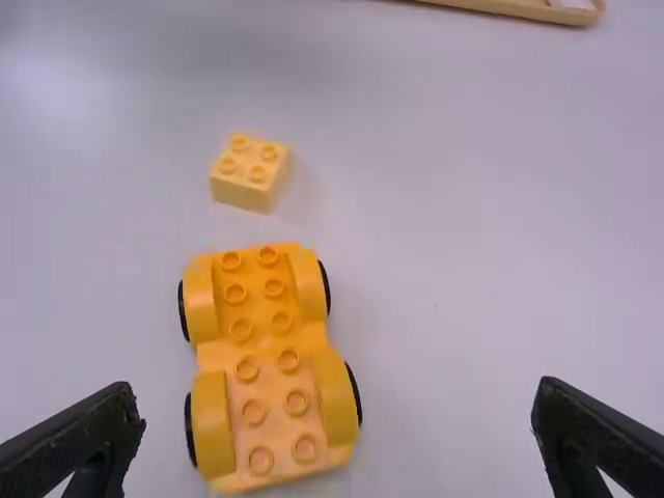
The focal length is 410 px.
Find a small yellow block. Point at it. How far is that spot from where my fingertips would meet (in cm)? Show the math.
Where the fingertips would meet: pixel (336, 402), depth ≈ 9.5 cm
Small yellow block: pixel (250, 170), depth ≈ 20.7 cm
Ahead = object depth - fingertip depth = 20.7 - 9.5 = 11.2 cm
Right of the fingertips ≈ -4.3 cm
Down from the fingertips ≈ -7.7 cm
Total distance = √(ahead² + right² + down²) = √(11.2² + (-4.3)² + (-7.7)²) = 14.3 cm
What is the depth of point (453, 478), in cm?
16.0
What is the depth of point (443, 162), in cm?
26.0
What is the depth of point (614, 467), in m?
0.068
